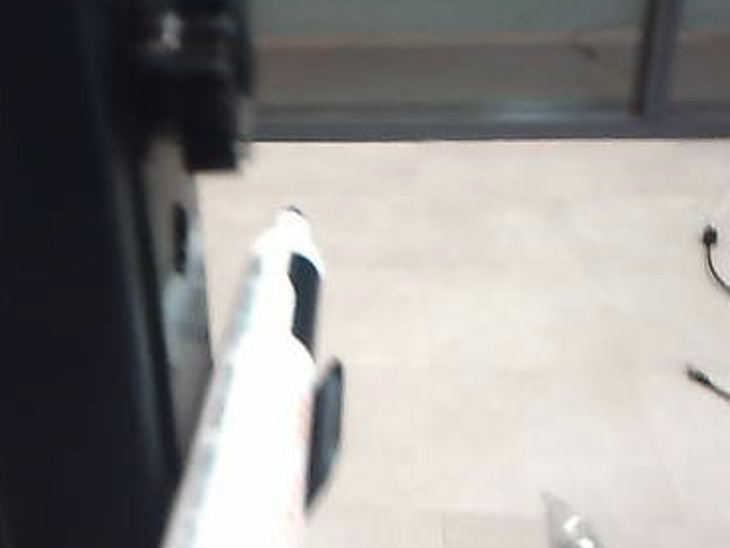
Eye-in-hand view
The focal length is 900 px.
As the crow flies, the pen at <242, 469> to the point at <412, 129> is 206cm.
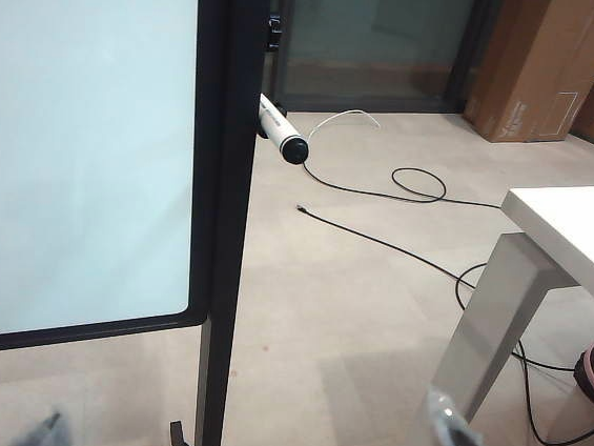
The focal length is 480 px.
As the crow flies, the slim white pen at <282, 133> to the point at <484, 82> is 274cm.
